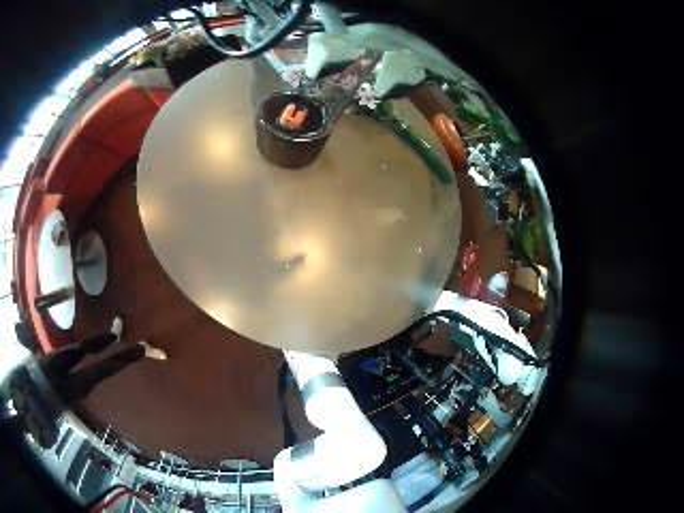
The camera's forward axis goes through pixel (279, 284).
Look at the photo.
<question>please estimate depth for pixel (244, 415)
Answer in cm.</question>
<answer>around 123.5 centimeters</answer>
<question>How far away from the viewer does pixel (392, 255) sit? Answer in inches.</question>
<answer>around 11.7 inches</answer>
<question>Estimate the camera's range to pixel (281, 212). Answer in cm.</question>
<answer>around 26.3 centimeters</answer>
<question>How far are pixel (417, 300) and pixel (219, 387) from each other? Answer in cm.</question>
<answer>around 144.6 centimeters</answer>
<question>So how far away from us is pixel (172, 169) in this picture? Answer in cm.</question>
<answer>around 22.4 centimeters</answer>
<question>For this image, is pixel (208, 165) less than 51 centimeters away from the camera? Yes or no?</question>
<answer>yes</answer>
